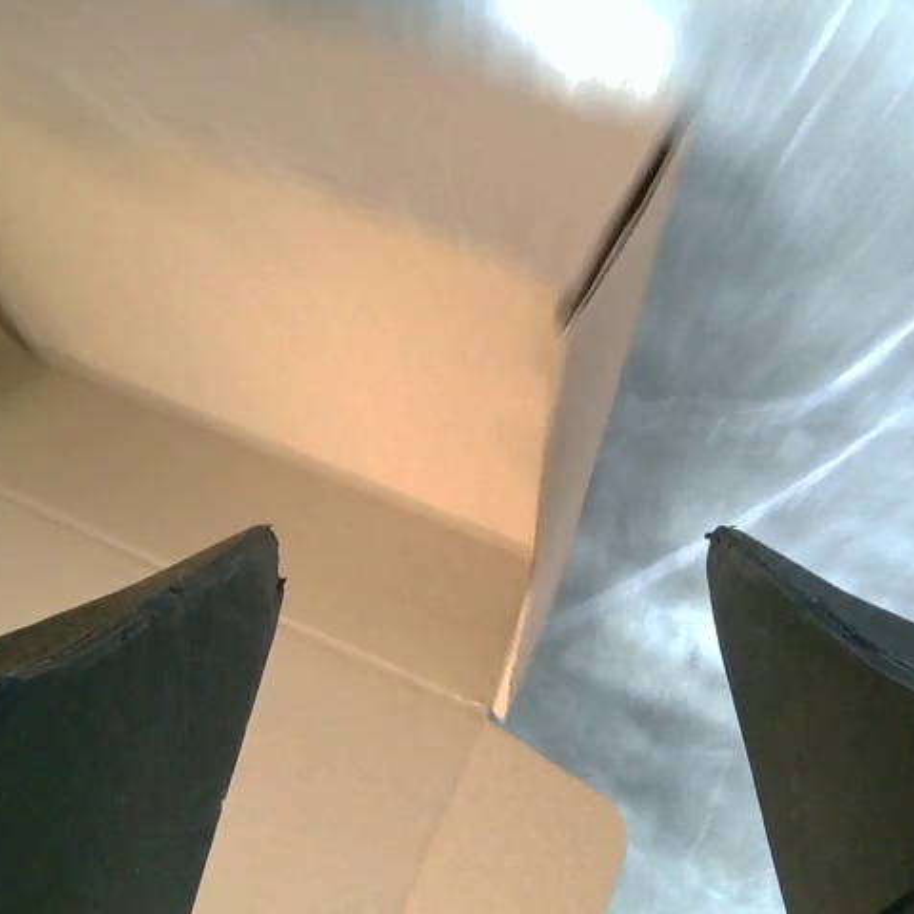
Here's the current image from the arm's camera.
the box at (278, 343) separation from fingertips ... 13.7 centimeters
